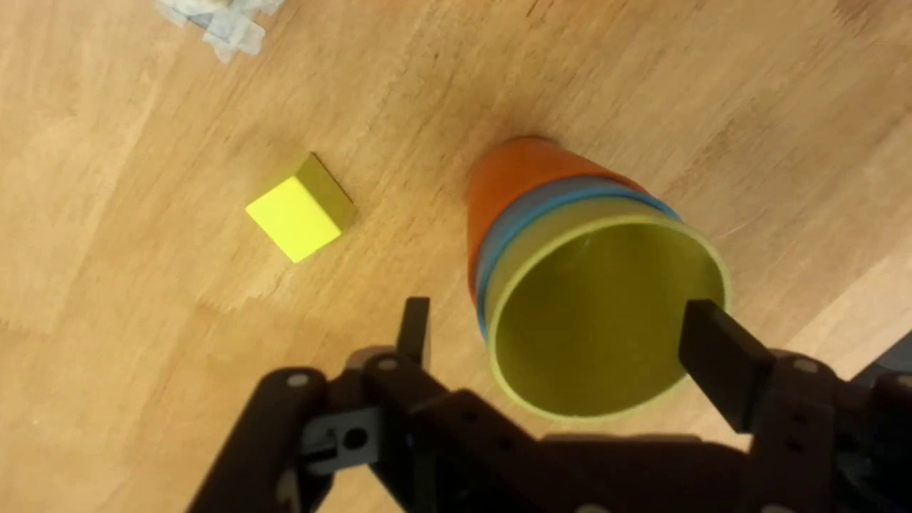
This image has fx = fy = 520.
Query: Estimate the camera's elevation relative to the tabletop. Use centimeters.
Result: 24.8 cm
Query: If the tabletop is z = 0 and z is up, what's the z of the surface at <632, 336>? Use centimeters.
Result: 9.3 cm
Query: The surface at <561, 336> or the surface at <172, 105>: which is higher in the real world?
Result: The surface at <561, 336>
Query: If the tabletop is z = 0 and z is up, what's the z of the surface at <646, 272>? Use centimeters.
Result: 7.6 cm
